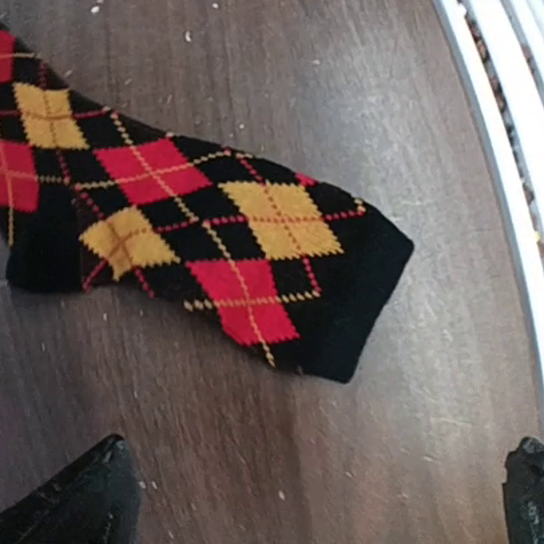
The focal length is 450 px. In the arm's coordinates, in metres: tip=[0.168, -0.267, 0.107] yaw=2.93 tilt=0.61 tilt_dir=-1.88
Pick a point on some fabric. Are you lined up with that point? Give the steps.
Fabric: at (100, 197)
Where the gripper would land if lowered vertically: (305, 397)
Offset right in the picture ≈ -0.094 m
Offset up in the picture ≈ 0.086 m
Picture right, in the arm's axes = (cos(yaw), sin(yaw)) = (cos(2.93), sin(2.93)) = (-0.978, 0.210)
Picture up, in the arm's axes = (-sin(yaw), cos(yaw)) = (-0.210, -0.978)
Move = offset right × picture right + offset up × picture up = -0.094 × (-0.978, 0.210) + 0.086 × (-0.210, -0.978) = (0.074, -0.104) m
Target = tip + move = (0.168, -0.267) + (0.074, -0.104) = (0.242, -0.371) m
Distance to move = √(0.074² + (-0.104)²) = 0.128 m
Lined up (within 0.02 m)? 0.128 ≥ 0.02, so no
